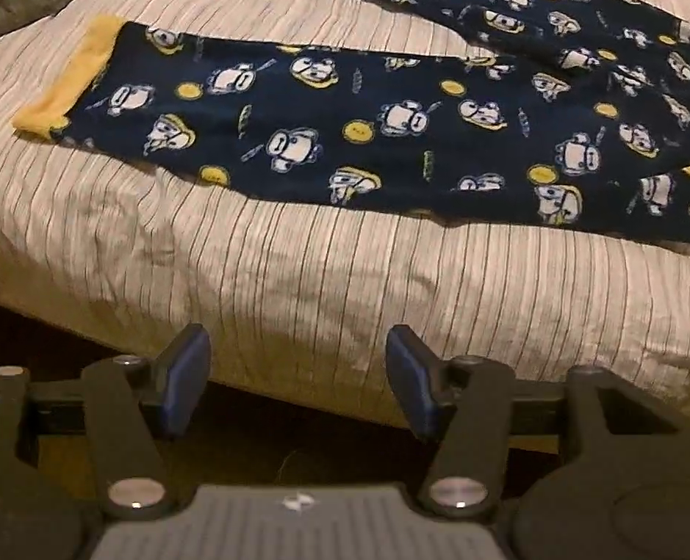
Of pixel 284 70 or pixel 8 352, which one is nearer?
pixel 284 70

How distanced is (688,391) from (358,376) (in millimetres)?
323

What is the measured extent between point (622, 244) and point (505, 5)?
39.8 cm

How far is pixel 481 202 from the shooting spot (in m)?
0.491

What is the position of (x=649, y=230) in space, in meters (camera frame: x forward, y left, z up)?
(0.477, -0.300, 0.040)

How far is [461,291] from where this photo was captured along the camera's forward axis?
18.10 inches

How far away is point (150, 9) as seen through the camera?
2.168 feet

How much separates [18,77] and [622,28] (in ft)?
2.795

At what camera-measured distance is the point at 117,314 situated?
55.2 cm

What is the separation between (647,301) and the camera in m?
0.446

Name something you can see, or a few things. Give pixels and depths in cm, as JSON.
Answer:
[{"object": "striped bed cover", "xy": [234, 291], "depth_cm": 48.9}]

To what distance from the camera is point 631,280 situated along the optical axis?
0.456m

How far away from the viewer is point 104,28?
1.915 feet

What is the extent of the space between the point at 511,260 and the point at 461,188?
0.089 m

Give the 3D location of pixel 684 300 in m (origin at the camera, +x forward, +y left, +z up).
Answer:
(0.449, -0.324, -0.028)

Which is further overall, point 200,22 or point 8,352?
point 8,352

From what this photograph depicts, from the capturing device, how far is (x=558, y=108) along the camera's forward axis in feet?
1.837
